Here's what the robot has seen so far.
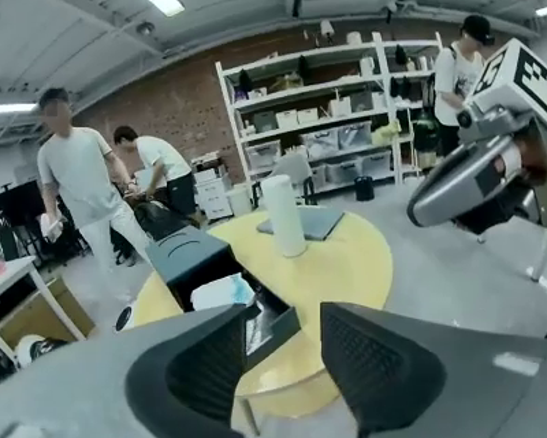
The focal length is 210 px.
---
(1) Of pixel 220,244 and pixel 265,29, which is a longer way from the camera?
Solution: Pixel 265,29
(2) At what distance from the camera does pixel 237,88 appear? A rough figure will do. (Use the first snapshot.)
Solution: ~239 cm
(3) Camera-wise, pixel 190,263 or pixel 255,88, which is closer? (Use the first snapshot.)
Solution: Pixel 190,263
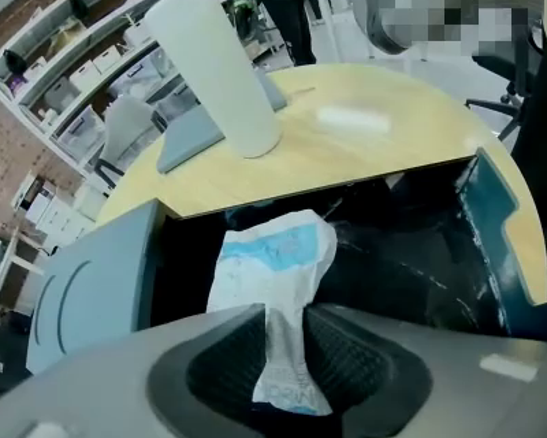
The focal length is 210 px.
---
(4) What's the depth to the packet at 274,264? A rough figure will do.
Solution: ~12 cm
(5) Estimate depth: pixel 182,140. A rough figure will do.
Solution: ~31 cm
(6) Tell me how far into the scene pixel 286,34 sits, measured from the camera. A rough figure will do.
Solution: ~129 cm
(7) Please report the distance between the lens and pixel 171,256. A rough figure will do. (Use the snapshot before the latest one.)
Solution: ~44 cm
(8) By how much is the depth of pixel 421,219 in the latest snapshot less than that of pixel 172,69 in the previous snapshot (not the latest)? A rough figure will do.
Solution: 244 cm
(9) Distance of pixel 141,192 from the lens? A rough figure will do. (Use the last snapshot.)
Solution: ~30 cm
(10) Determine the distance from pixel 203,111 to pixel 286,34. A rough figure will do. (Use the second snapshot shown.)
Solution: ~160 cm
